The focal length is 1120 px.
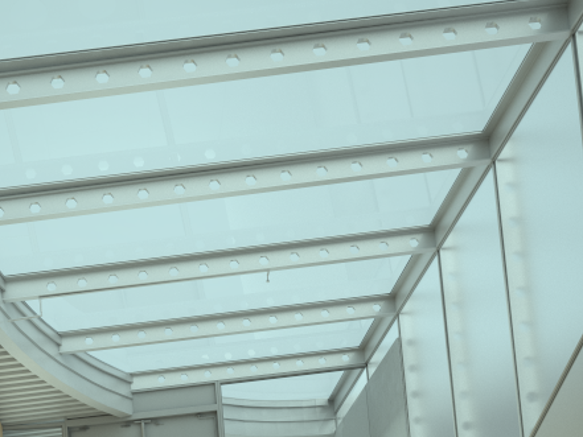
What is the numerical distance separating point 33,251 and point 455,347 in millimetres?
4106

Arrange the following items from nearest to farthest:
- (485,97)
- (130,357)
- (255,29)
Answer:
(255,29)
(485,97)
(130,357)

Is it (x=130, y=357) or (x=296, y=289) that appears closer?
(x=296, y=289)

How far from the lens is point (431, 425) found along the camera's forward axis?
1210cm

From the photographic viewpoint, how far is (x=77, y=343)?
1296 centimetres

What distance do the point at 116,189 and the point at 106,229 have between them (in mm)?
871

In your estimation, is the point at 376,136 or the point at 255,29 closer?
the point at 255,29

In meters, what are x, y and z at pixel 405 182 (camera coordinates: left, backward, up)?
(-1.01, -11.14, 0.27)

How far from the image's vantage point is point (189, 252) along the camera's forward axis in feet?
38.1

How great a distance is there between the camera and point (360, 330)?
574 inches

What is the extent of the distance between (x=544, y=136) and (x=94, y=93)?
3.38m

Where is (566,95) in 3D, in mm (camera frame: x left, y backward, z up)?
(-1901, -9069, 757)

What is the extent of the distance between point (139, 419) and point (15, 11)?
7.47 metres

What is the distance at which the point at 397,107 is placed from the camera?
9.92 metres

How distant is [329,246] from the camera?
39.2 feet

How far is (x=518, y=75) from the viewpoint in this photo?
9.82 m

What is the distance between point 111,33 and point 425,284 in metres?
5.29

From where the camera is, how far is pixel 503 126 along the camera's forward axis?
10296 millimetres

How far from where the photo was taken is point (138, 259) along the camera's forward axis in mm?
11525

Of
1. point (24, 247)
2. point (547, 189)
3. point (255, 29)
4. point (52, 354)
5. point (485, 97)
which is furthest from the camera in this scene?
point (52, 354)

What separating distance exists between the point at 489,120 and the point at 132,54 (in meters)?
3.28

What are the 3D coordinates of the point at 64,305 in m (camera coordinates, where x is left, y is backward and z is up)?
(2.37, -12.23, -0.82)

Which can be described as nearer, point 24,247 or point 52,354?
point 24,247
